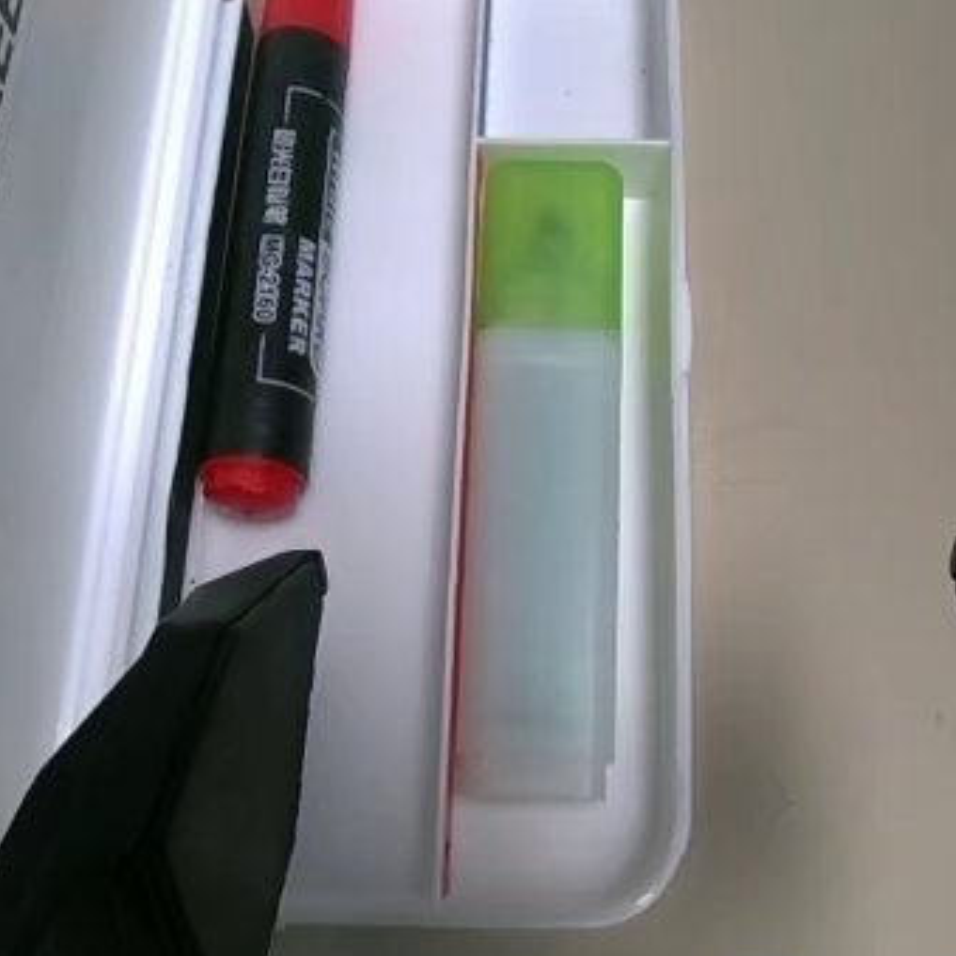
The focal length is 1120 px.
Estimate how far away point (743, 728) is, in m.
0.182
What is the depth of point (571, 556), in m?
0.182
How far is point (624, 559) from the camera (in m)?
0.186
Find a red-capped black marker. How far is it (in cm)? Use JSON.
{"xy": [283, 212], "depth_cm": 19.3}
